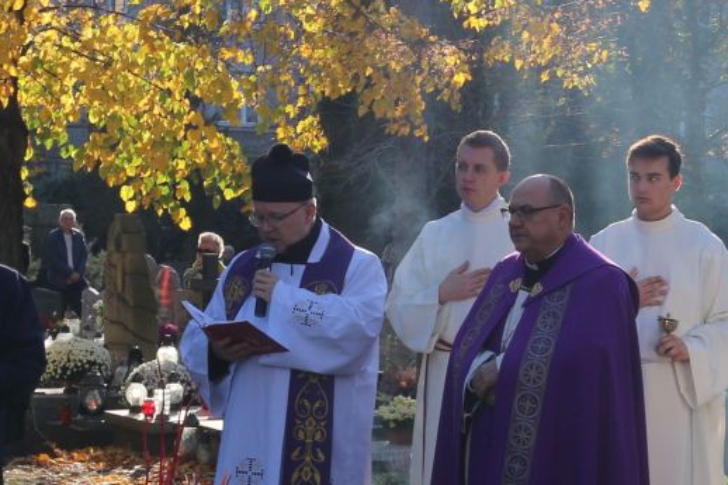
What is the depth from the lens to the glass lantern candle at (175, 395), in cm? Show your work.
Edges: (169, 382), (169, 411)
Physical span parallel to the image plane ~ 23.7 cm
Apparent span = 411 - 382 = 29 px
Focal length ~ 1610 px
Distance from the camera = focal length * physical span / apparent span = 1610 * 23.7 / 29 = 1315.8 cm
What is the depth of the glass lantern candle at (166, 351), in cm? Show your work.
Edges: (167, 334), (167, 362)
Physical span parallel to the image plane ~ 24.4 cm
Apparent span = 362 - 334 = 28 px
Distance from the camera = focal length * physical span / apparent span = 1610 * 24.4 / 28 = 1403.0 cm
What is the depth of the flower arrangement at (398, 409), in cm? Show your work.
Edges: (375, 412), (415, 412)
Physical span parallel to the image plane ~ 27.9 cm
Apparent span = 415 - 375 = 40 px
Distance from the camera = focal length * physical span / apparent span = 1610 * 27.9 / 40 = 1123.0 cm
